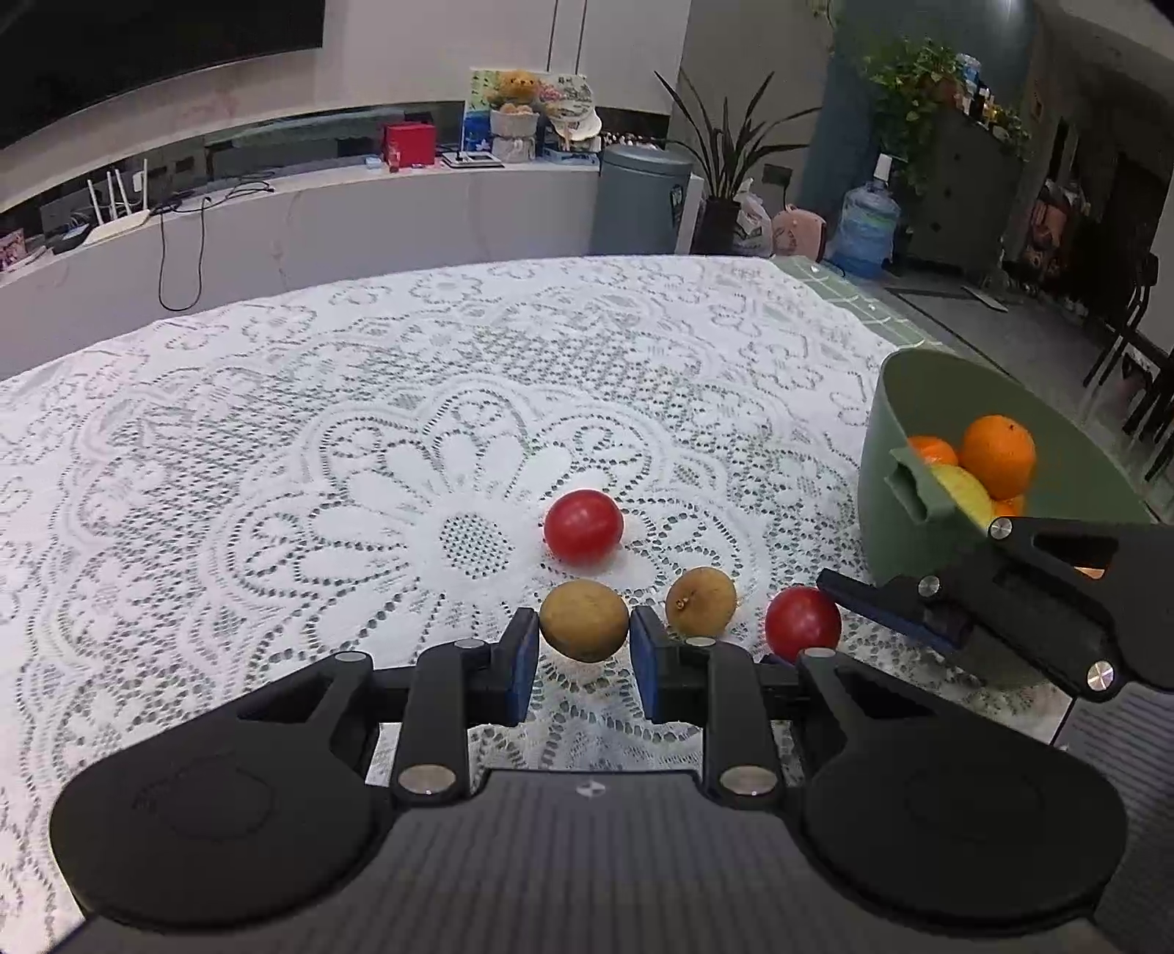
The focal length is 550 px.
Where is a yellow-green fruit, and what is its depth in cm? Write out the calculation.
Position in the image: (580, 617)
Edge pixels: (566, 655), (602, 585)
Span in the image = √((602 - 566)² + (655 - 585)²) = 79 px
Actual span ≈ 2.2 cm
Distance from the camera = focal length × actual span / span in the image = 550 × 2.2 / 79 = 15.3 cm
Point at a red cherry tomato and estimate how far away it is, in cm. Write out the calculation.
Position in the image: (585, 521)
Edge pixels: (552, 552), (613, 502)
Span in the image = √((613 - 552)² + (552 - 502)²) = 79 px
Actual span ≈ 3.2 cm
Distance from the camera = focal length × actual span / span in the image = 550 × 3.2 / 79 = 22.3 cm
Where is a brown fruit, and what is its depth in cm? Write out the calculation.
Position in the image: (703, 601)
Edge pixels: (665, 602), (736, 602)
Span in the image = 736 - 665 = 71 px
Actual span ≈ 2.7 cm
Distance from the camera = focal length × actual span / span in the image = 550 × 2.7 / 71 = 20.9 cm
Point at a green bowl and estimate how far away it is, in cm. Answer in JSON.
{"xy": [919, 389], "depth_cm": 26.0}
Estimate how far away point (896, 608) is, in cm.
14.1
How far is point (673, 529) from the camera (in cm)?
24.9
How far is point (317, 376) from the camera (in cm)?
30.6
